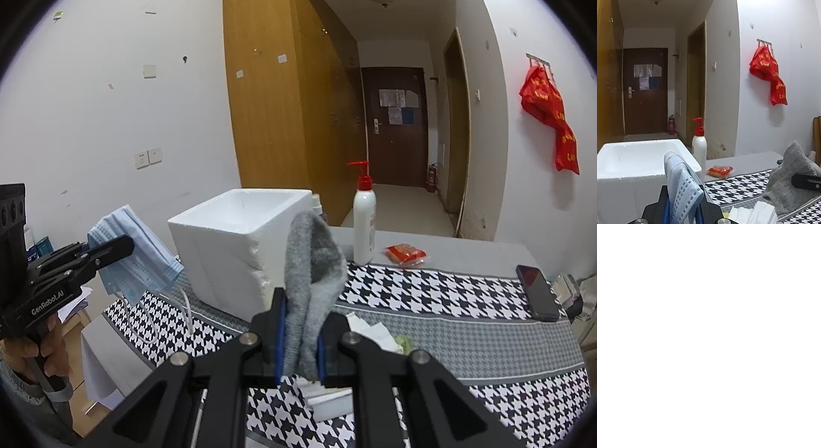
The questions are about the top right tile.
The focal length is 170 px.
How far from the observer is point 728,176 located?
53.9cm

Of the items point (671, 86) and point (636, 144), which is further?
point (671, 86)

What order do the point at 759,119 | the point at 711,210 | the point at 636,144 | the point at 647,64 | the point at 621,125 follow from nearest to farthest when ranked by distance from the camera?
the point at 711,210
the point at 636,144
the point at 759,119
the point at 621,125
the point at 647,64

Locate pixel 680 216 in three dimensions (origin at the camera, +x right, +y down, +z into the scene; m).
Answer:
(-0.014, 0.057, 0.079)

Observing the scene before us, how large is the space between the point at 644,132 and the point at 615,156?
12.159ft

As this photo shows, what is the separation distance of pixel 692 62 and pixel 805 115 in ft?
6.559

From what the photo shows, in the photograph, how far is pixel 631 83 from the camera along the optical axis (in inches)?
139.47

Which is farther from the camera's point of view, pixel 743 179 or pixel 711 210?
pixel 743 179

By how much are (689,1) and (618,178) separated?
2.937 m

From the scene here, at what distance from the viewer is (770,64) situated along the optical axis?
1502mm

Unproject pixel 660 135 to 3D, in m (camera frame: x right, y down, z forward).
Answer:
(-1.083, 0.518, 3.631)

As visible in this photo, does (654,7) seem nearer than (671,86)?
Yes

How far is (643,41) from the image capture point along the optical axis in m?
3.535

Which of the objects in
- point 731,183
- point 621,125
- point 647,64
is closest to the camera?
point 731,183

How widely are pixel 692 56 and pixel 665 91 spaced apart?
134.5 cm

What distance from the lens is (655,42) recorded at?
3648 mm

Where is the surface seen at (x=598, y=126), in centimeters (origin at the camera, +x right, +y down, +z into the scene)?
(-97.4, 8.9, 128.0)

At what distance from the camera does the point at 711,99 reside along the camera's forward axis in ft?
7.012

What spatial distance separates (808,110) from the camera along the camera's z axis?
203.5cm

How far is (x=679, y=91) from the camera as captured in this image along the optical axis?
3.492 m

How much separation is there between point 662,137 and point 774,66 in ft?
9.084

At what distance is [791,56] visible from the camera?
5.872 feet

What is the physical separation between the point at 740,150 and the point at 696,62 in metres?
1.847
